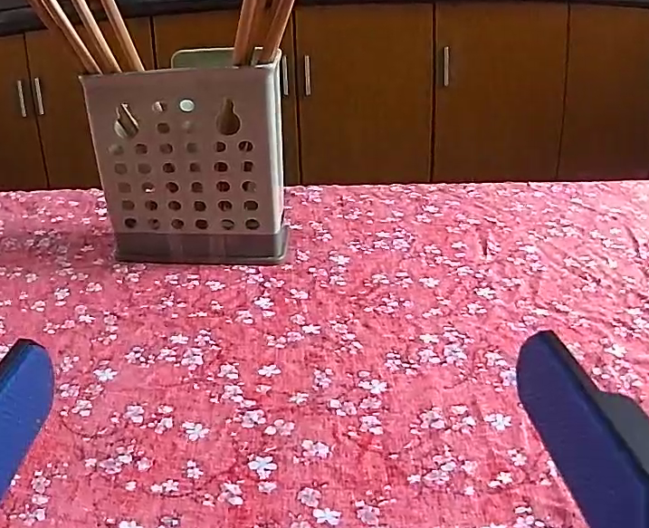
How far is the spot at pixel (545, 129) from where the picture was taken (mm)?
Looks like 1508 mm.
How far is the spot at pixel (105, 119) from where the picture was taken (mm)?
Looks like 335 mm.
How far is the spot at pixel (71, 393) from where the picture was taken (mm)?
Looks like 269 mm.
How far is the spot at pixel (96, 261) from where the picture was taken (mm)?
Looks like 392 mm.
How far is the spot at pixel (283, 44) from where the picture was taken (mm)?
Looks like 1346 mm.
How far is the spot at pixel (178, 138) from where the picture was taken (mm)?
Looks like 341 mm.
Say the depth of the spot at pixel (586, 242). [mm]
That's 403 mm.
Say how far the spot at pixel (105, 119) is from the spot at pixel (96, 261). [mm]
Looks like 112 mm.
